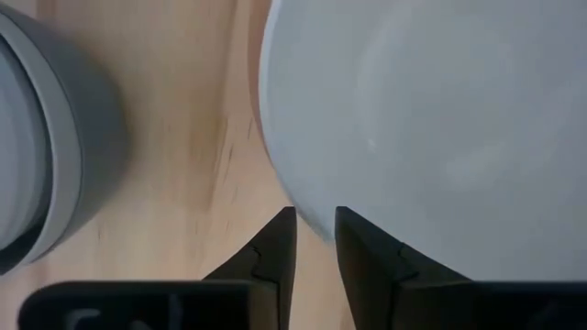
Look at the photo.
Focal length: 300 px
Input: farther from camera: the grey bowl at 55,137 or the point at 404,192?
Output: That would be the point at 404,192.
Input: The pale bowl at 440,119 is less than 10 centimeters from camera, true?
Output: no
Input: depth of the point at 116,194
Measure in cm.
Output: About 22.7 centimeters.
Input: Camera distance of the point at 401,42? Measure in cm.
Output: Its depth is about 17.5 centimeters.
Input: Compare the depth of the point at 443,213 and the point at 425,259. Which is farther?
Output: The point at 443,213 is the farther one.
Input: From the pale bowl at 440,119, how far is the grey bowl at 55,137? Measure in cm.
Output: Approximately 21.0 centimeters.
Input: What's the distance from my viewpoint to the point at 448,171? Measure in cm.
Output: Approximately 18.9 centimeters.
